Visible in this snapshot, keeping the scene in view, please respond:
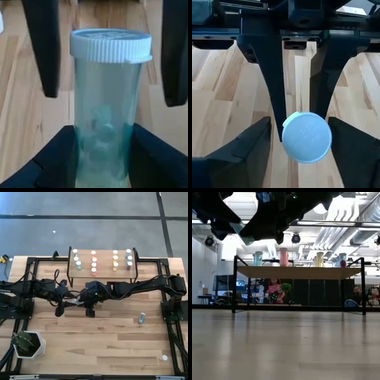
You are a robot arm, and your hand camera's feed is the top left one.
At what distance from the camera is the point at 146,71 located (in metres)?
0.336

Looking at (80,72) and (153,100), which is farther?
(153,100)

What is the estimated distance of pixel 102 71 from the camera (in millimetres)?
89

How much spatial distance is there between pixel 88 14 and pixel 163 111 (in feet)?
0.619

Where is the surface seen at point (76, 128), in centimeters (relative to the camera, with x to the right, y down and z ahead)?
(-0.7, 1.3, 10.1)

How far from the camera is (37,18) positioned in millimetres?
88

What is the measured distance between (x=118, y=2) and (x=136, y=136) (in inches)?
13.80

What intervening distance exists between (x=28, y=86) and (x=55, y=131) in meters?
0.073

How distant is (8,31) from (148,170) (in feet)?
1.168

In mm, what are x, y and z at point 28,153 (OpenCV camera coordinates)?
(-70, 64, 282)

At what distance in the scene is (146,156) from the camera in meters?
0.080

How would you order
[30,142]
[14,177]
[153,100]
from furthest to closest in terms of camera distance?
[153,100], [30,142], [14,177]

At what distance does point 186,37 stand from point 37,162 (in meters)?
0.060

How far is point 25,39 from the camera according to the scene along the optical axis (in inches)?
14.69

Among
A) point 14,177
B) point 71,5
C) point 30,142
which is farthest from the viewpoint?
point 71,5

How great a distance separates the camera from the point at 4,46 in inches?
14.43

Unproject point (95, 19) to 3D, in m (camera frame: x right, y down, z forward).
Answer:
(0.002, -0.111, 0.391)

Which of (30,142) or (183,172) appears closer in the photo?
(183,172)

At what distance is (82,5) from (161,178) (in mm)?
376

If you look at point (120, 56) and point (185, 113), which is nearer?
point (120, 56)

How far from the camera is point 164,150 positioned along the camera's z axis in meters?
0.082

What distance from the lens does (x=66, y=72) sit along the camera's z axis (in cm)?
33.9

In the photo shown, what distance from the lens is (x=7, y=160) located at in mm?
278
